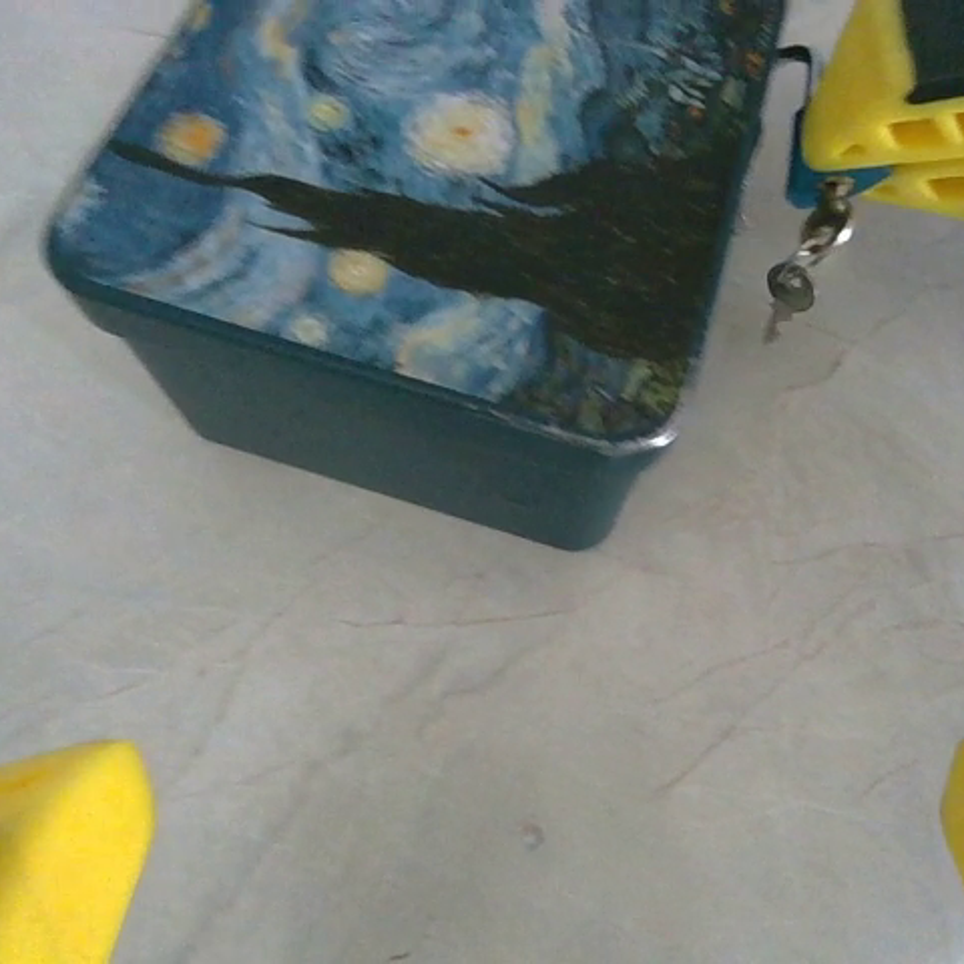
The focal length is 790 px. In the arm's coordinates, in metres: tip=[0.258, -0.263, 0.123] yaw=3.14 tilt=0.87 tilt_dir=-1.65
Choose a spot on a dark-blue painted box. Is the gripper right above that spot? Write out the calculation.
Dark-blue painted box: at (402, 239)
Spot straight below the gripper: (503, 807)
Error right in the picture ≈ -0.025 m
Error up in the picture ≈ 0.102 m
Picture right, in the arm's axes = (cos(yaw), sin(yaw)) = (cos(3.14), sin(3.14)) = (-1.000, 0.002)
Picture up, in the arm's axes = (-sin(yaw), cos(yaw)) = (-0.002, -1.000)
Move = error right × picture right + error up × picture up = -0.025 × (-1.000, 0.002) + 0.102 × (-0.002, -1.000) = (0.025, -0.102) m
New position = tip + move = (0.258, -0.263) + (0.025, -0.102) = (0.283, -0.365) m
Distance to move = √(0.025² + (-0.102)²) = 0.105 m
Lined up (within 0.02 m)? 0.105 ≥ 0.02, so no
